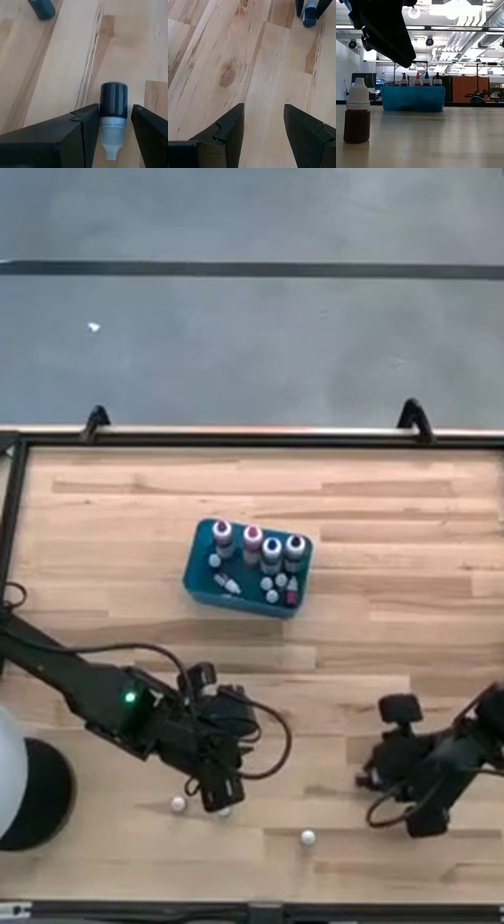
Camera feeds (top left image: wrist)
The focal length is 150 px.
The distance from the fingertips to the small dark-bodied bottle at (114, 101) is 0.017 m.
